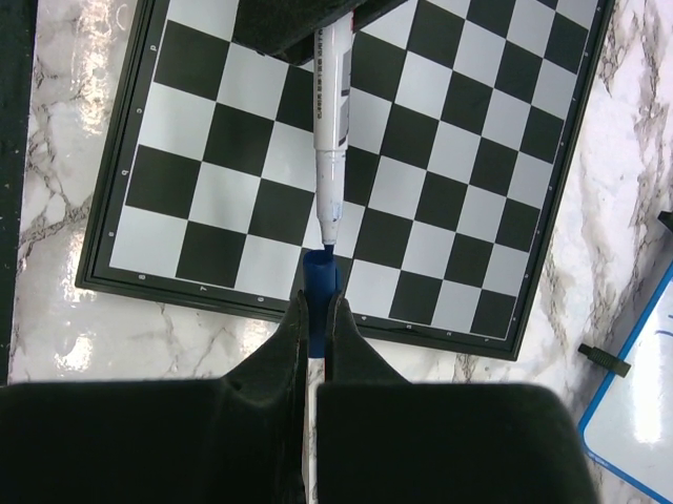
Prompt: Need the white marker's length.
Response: I'd put the white marker at 2.4 in.

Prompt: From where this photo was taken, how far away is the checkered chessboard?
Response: That's 11.3 in.

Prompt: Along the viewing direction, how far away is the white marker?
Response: Somewhere near 4.2 in.

